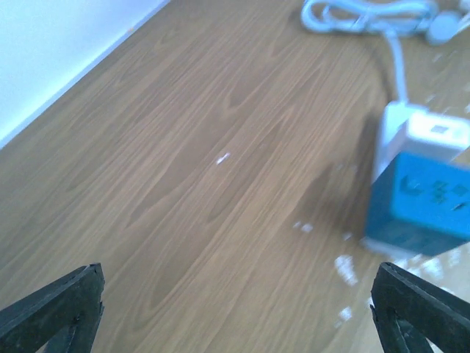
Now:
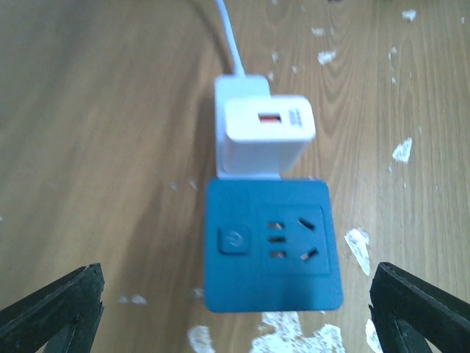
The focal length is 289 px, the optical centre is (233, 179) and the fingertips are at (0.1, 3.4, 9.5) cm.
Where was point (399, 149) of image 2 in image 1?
out of view
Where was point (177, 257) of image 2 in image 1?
[336, 210]
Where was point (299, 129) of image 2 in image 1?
[459, 141]
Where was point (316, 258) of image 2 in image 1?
[462, 208]
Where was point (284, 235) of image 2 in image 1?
[444, 192]
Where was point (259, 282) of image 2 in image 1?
[428, 209]
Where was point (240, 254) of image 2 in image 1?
[416, 193]
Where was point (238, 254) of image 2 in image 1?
[415, 192]
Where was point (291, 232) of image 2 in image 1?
[448, 193]
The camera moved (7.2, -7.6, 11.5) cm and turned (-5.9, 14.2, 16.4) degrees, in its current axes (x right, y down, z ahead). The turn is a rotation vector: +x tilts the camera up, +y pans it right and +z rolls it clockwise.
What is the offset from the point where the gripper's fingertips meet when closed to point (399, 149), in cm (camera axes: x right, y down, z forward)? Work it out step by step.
Match in image 1: out of view, so can't triangulate
Estimated depth ~ 24.8 cm
Right of the camera = (x - centre x) * depth / focal length = (399 - 233) * 24.8 / 289 = 14.2 cm
Down from the camera = (y - centre y) * depth / focal length = (149 - 179) * 24.8 / 289 = -2.6 cm
Offset = (right, down, depth) - fingertips = (14.2, -2.6, 24.8) - (0.1, 3.4, 9.5) = (14.1, -6.0, 15.3) cm
Between the fingers? no
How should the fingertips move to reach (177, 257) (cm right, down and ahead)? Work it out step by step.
Match in image 1: (336, 210)
Lens distortion: small
With the camera's turn undone = (336, 210) rotated by (5.9, -14.2, -16.4) degrees = (261, 161)
Shift in y = 161 - 257 = -96 px
Pixels from centre = 161 - 179 = -18 px
Depth = (focal length * move down - pixels from centre * move ahead) / shift = (289 * (-7.6) - (-18) * 11.5) / (-96) = (-2196.4 - (-207)) / (-96) = -1989.4 / (-96) = 20.7 cm
Right of the camera = (x - centre x) * depth / focal length = (177 - 233) * 20.7 / 289 = -4.0 cm
Down from the camera = (y - centre y) * depth / focal length = (257 - 179) * 20.7 / 289 = 5.6 cm
Offset = (right, down, depth) - fingertips = (-4.0, 5.6, 20.7) - (0.1, 3.4, 9.5) = (-4.1, 2.2, 11.2) cm
Between the fingers? no
